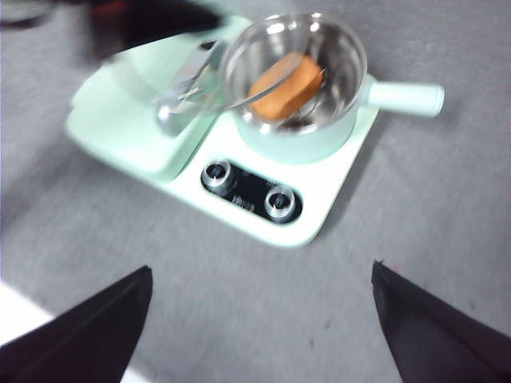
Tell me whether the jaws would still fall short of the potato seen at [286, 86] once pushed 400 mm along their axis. No.
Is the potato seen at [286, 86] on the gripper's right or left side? Right.
